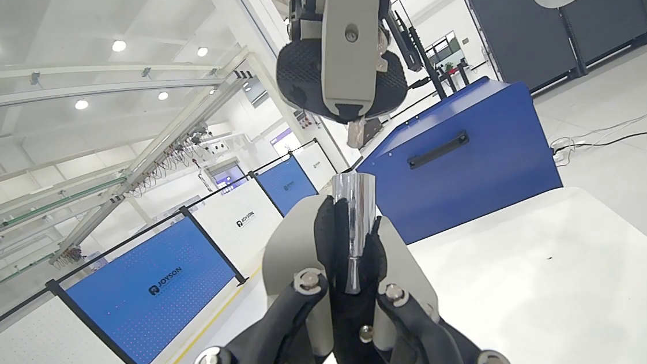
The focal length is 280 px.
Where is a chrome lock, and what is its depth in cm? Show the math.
Pixel: (354, 195)
Edges: (352, 170), (357, 293)
Size in the image = √((357 − 352)² + (293 − 170)²) = 123 px
Actual size ≈ 5.3 cm
Distance = focal length × actual size / size in the image = 280 × 5.3 / 123 = 12.1 cm
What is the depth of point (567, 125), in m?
2.34
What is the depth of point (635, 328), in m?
0.25
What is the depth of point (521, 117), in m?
0.55
